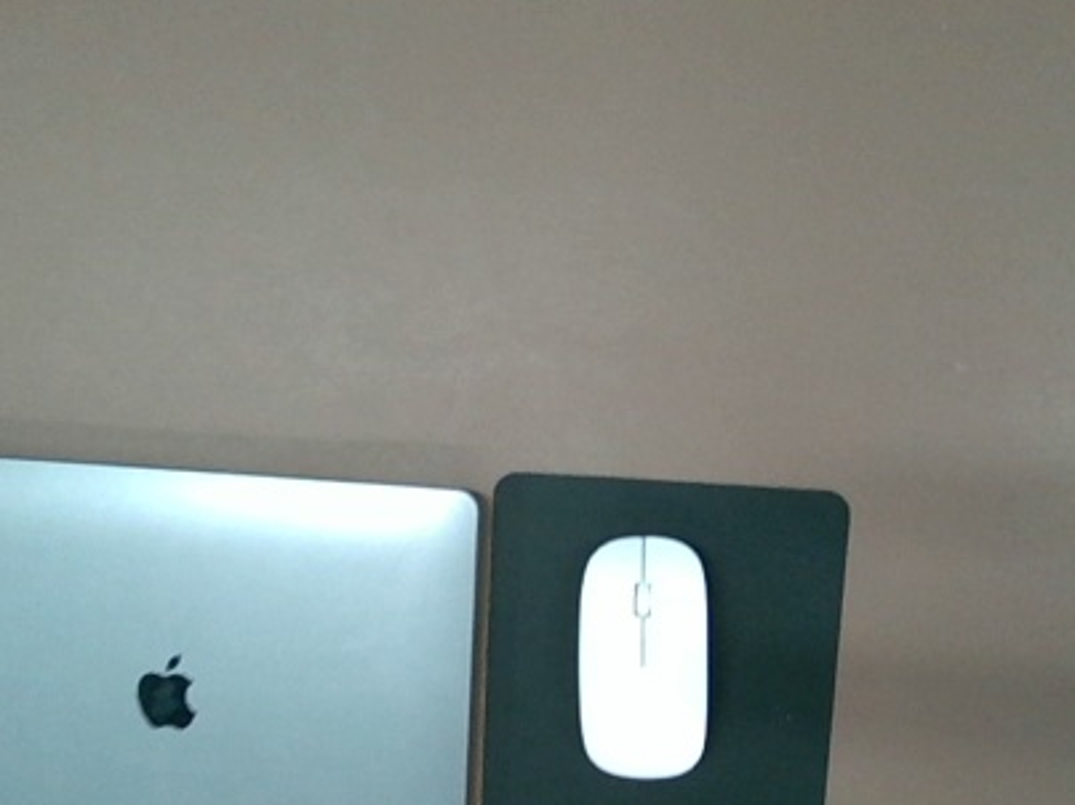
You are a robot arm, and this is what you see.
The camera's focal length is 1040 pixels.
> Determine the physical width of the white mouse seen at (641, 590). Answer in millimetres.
59
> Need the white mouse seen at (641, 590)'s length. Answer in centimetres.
11.4
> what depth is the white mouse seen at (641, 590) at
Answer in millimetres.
471
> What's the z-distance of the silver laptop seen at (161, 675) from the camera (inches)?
19.7
